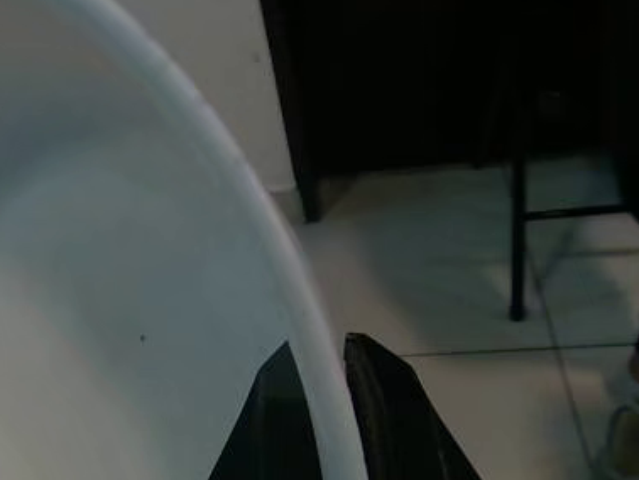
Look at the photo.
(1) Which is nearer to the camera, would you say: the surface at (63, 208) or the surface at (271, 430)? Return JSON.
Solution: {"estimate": "surface at (271, 430)"}
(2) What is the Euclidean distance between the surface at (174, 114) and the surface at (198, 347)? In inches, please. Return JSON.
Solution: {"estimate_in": 2.0}
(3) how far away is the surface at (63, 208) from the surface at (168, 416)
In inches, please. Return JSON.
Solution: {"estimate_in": 1.5}
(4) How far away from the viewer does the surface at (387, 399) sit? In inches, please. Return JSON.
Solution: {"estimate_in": 3.1}
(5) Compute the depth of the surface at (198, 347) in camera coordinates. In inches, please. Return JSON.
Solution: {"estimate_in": 4.2}
